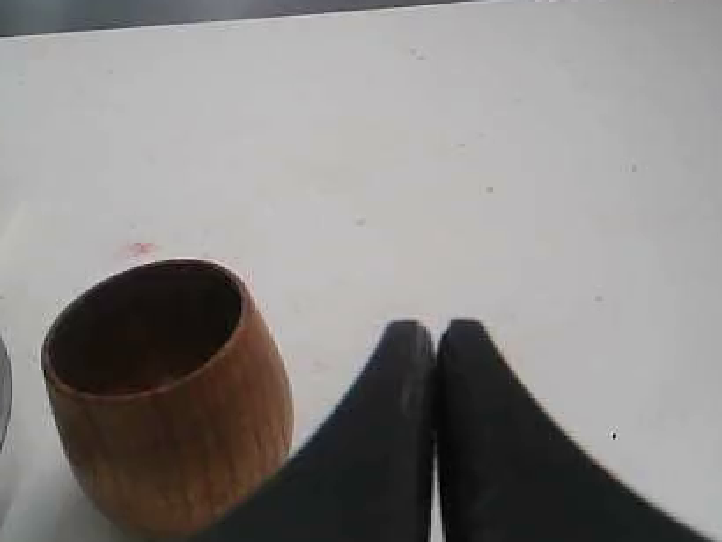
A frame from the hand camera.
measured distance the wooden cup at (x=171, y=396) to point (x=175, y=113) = 32.9 cm.
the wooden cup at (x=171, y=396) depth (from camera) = 26.8 cm.
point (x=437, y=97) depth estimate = 53.3 cm.
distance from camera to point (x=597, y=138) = 47.5 cm.
